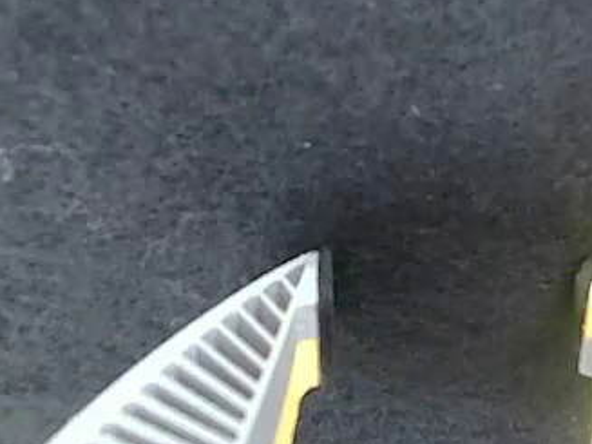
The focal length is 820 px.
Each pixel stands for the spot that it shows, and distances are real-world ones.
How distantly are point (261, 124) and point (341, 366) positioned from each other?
43 mm

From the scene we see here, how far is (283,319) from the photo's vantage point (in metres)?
0.103

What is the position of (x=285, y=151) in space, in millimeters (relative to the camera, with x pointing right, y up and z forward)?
(-1, 9, 105)

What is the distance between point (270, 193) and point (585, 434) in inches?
2.63

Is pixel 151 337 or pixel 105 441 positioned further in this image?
pixel 151 337

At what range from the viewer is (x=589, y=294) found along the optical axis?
0.346ft

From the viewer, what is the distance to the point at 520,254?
0.366 feet

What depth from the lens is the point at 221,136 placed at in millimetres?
105

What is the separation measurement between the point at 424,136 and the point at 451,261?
21 millimetres

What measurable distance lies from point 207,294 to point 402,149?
0.120 ft

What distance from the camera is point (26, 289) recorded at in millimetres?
122

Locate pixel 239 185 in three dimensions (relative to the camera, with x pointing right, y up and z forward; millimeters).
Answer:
(-7, 5, 109)

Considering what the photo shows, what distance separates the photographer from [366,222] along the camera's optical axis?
111 mm

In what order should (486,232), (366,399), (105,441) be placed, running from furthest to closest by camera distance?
(366,399)
(486,232)
(105,441)

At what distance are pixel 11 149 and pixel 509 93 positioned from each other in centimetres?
6.3

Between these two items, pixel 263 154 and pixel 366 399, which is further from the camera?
pixel 366 399

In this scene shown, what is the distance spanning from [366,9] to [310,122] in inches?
0.65

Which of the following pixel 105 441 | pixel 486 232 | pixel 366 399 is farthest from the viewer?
pixel 366 399

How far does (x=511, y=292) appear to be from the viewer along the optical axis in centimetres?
11.6

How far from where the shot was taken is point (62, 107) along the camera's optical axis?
4.09 inches

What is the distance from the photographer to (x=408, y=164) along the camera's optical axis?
0.105 metres

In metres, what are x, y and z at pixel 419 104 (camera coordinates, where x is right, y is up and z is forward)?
(0.015, 0.014, 0.099)

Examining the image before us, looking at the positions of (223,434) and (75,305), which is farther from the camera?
(75,305)
